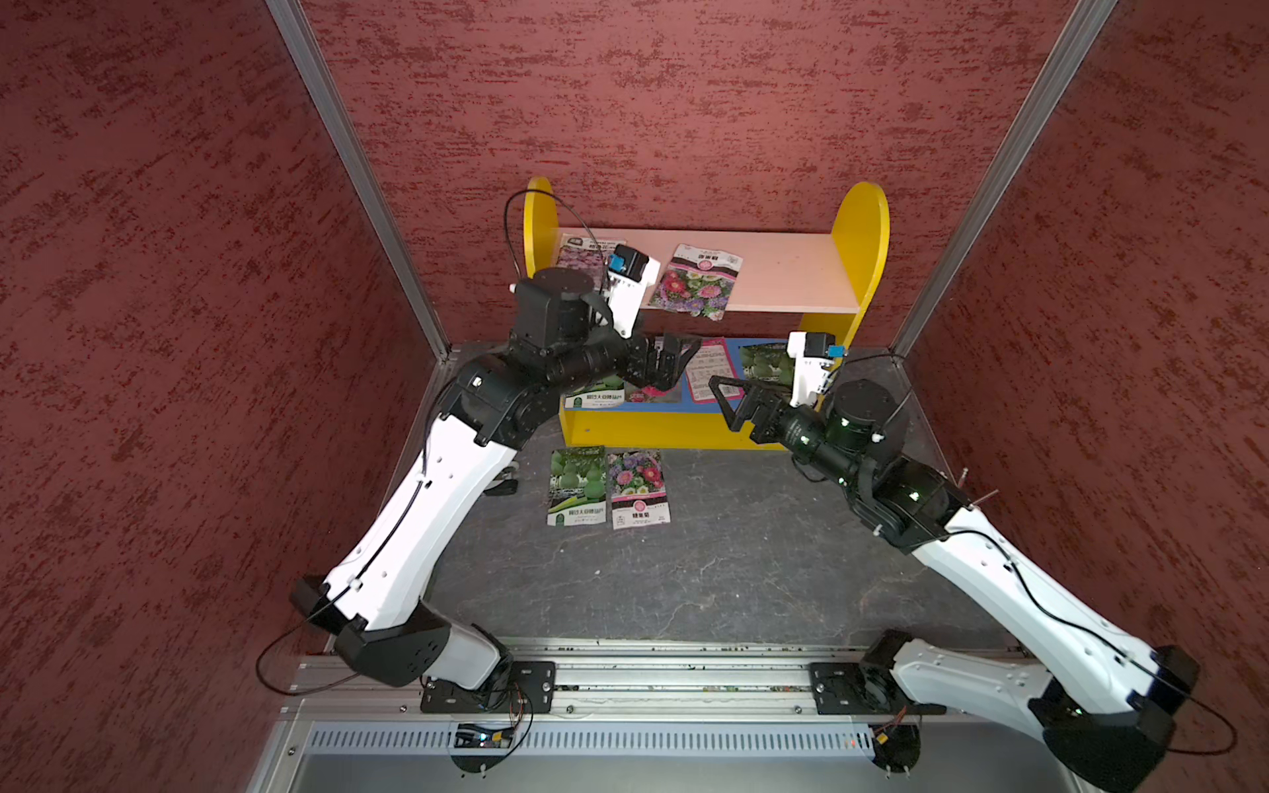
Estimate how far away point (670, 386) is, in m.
0.543
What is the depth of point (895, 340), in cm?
124.9
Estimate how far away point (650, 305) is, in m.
0.725
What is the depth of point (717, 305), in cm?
72.1
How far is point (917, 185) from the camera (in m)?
0.936
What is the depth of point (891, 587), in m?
0.860
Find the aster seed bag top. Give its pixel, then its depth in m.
(638, 497), 0.955 m
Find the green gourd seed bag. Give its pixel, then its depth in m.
(577, 495), 0.965 m
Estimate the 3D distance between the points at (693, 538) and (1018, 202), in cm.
86.7
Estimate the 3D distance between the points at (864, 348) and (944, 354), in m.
0.189
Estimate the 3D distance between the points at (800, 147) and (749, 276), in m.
0.303
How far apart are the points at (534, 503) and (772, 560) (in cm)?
47.5
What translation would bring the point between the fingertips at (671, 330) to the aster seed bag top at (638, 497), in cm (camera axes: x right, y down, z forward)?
-5.0, 29.0, 33.9
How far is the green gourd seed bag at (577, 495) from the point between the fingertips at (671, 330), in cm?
48.5
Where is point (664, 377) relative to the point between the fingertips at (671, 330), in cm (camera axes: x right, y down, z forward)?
-1.1, 6.3, -8.0
